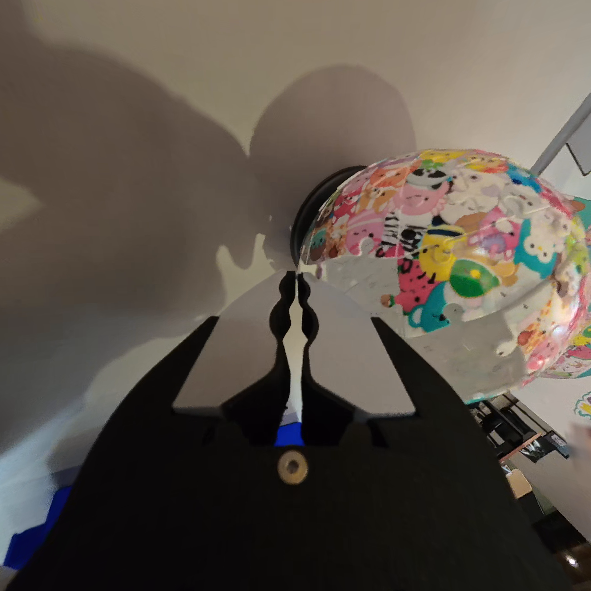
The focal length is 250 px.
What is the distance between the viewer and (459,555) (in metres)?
0.039

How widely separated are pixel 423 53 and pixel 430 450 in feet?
0.631

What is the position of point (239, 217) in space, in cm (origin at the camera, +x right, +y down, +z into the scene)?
(-3.4, -4.7, 15.1)

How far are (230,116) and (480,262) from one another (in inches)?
4.90

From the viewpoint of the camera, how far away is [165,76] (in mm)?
103

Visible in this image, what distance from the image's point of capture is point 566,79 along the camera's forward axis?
0.620 ft

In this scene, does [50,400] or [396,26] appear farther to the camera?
[50,400]

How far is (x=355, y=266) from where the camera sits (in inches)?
3.73

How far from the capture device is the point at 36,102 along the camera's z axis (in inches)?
3.66

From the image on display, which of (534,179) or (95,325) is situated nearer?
(534,179)

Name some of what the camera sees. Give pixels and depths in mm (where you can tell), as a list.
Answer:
- stand (307, 217)
- puzzle ball (448, 255): 79 mm

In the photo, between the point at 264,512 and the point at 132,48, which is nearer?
the point at 264,512

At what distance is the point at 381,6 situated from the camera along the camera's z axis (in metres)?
0.118

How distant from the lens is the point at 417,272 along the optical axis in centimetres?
8.3

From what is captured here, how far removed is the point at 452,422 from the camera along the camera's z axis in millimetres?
61

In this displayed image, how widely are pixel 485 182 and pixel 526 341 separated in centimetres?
5.3

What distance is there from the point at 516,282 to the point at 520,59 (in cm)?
19.3

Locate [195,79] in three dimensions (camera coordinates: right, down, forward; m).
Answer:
(-0.043, -0.093, 0.107)
